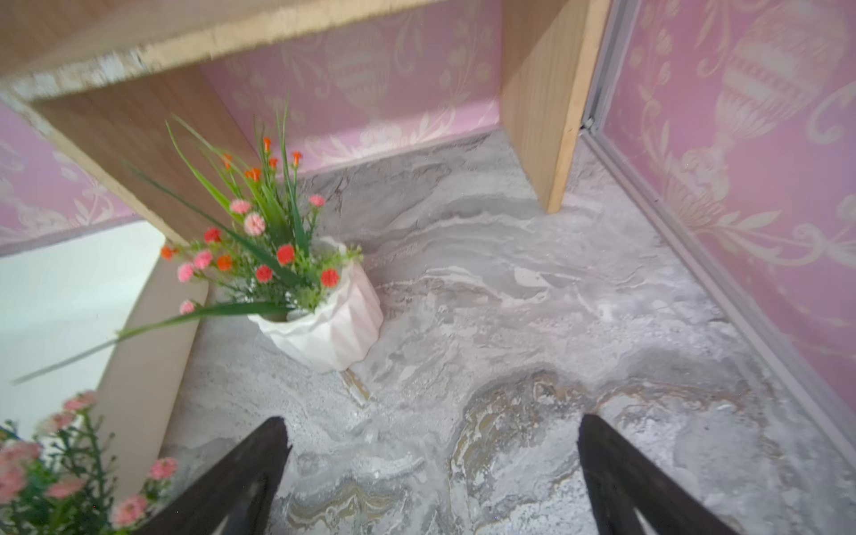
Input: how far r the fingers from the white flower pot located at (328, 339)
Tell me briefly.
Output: Something like 15.4 centimeters.
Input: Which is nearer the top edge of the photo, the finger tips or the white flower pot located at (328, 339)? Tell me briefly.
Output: The white flower pot located at (328, 339) is nearer the top of the photo than the finger tips.
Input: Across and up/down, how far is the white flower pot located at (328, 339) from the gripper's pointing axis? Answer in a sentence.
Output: The gripper should go 7.8 centimeters left and 6.3 centimeters down.
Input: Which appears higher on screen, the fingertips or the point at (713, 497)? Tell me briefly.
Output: The fingertips are higher in the camera image.
